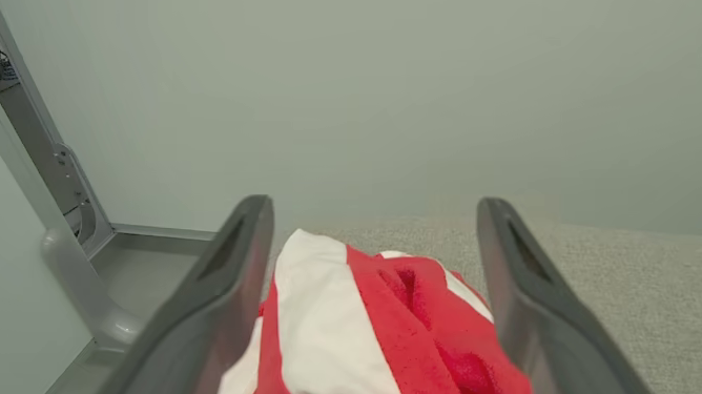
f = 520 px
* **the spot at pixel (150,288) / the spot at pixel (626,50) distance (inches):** 29
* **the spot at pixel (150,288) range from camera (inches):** 32
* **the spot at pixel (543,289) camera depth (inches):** 3
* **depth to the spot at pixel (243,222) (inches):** 4
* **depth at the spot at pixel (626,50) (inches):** 20
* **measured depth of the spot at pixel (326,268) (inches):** 8
